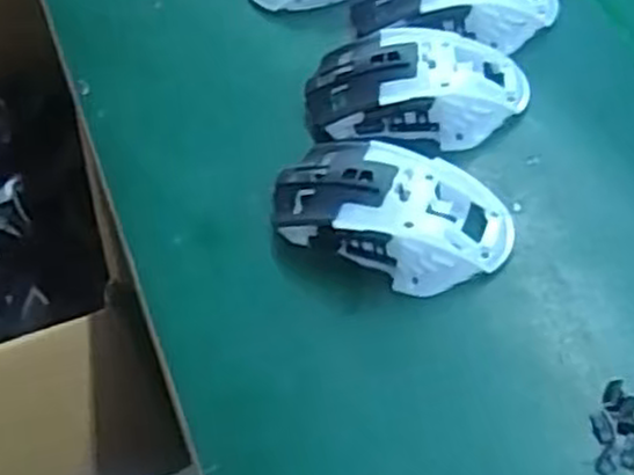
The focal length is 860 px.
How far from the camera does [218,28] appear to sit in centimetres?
52.9

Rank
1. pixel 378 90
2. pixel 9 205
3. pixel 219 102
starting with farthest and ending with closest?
pixel 9 205 → pixel 219 102 → pixel 378 90

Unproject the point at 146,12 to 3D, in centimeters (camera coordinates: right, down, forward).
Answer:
(-10.5, -14.0, 54.3)

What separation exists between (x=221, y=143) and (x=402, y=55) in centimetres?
11.2

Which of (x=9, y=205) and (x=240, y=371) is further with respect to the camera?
(x=9, y=205)

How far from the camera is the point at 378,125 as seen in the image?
0.450 m

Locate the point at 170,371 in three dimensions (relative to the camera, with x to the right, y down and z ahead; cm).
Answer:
(-6.7, 6.2, 41.0)

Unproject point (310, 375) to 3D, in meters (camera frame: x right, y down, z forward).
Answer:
(-0.003, 0.063, 0.396)

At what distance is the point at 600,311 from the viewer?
0.389 meters

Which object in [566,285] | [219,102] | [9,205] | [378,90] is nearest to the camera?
[566,285]

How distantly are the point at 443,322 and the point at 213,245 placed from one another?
12.2 centimetres

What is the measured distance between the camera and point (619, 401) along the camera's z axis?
36.3 centimetres

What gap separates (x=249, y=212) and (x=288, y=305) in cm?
5.7

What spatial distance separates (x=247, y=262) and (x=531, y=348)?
144mm

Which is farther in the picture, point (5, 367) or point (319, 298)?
point (5, 367)

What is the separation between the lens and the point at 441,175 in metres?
0.410

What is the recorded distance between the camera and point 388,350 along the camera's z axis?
15.60 inches

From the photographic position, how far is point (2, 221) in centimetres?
69.6

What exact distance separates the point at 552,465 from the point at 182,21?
34.3 cm

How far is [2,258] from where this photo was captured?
2.188 ft

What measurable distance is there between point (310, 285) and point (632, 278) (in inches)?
6.02

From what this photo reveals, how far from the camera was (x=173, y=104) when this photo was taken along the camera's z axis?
0.504m
